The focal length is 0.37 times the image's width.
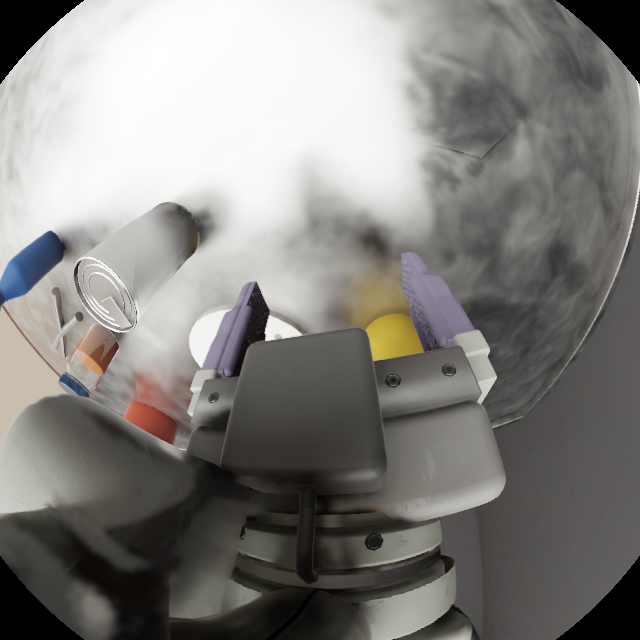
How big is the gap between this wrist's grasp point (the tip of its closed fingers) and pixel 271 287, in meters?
0.075

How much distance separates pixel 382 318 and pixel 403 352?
0.155 ft

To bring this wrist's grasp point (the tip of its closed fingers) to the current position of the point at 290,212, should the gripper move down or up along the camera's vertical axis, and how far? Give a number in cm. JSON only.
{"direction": "up", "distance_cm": 5.6}

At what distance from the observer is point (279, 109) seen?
0.113 m

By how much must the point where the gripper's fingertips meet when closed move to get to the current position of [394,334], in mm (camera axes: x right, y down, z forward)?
(59, 37, 48)

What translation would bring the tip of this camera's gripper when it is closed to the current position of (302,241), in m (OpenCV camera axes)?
(-0.021, -0.038, 0.025)

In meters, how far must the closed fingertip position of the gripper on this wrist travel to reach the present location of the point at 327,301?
0.065

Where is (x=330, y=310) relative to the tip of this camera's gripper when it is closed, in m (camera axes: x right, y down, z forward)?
(0.003, 0.015, 0.072)

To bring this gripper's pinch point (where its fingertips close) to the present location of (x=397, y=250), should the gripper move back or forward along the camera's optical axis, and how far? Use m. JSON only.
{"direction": "forward", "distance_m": 0.028}

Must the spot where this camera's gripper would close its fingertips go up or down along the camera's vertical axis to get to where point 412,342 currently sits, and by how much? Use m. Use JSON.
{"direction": "down", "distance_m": 0.044}

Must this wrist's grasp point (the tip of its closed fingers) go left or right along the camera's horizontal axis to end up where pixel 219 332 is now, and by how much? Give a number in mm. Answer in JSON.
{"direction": "left", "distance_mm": 61}

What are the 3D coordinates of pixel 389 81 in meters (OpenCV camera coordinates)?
(0.045, -0.156, 0.096)

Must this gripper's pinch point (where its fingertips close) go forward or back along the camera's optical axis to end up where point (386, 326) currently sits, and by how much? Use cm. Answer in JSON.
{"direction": "forward", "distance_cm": 5.9}

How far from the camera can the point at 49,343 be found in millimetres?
301

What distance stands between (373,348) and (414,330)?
0.139 ft

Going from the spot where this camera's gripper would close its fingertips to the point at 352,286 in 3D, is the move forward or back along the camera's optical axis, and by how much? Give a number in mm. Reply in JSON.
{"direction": "forward", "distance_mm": 53}

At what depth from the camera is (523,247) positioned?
168mm

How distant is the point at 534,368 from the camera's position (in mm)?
307

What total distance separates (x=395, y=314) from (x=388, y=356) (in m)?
0.050

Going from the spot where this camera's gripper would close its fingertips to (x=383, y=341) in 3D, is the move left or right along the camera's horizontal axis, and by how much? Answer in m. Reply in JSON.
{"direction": "right", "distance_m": 0.049}
